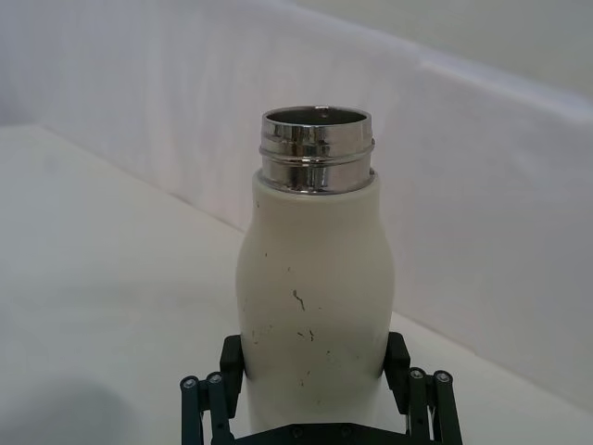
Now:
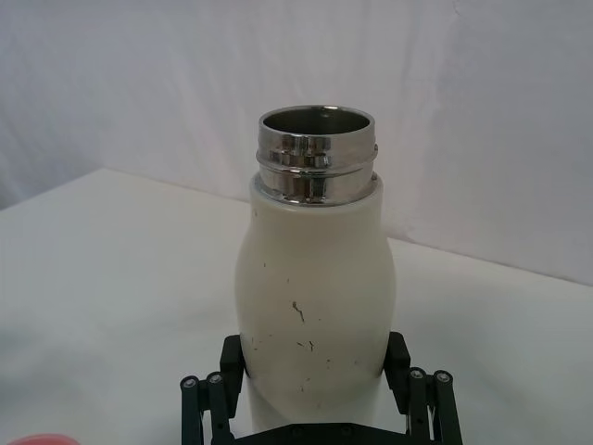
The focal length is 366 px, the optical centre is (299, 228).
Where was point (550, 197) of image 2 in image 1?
[436, 262]
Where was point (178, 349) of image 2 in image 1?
[80, 318]
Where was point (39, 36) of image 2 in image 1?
out of view
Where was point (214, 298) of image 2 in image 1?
[128, 280]
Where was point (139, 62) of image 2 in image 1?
[113, 38]
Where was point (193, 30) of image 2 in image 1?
[178, 30]
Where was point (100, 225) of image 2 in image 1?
[19, 181]
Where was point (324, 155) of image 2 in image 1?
moved
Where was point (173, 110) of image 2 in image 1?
[134, 94]
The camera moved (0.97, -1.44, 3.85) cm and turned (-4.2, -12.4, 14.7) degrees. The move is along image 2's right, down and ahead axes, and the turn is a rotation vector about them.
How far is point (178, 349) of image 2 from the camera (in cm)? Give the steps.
Same point in image 1: (80, 318)
Lens distortion: small
With the camera's turn undone = (80, 318) rotated by (4.2, 12.4, -14.7) degrees = (201, 321)
Parallax in y = 321 - 349 = -28 px
Pixels from centre = 321 - 228 = 93 px
Depth = (focal length · move down - pixels from centre · move ahead) / parallax = (366 · (-1.44) - 93 · 3.85) / (-28) = (-527.04 - 358.05) / (-28) = -885.09 / (-28) = 31.6 cm
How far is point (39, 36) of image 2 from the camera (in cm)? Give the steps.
Same point in image 1: out of view, so can't triangulate
Estimated depth ≈ 56.9 cm
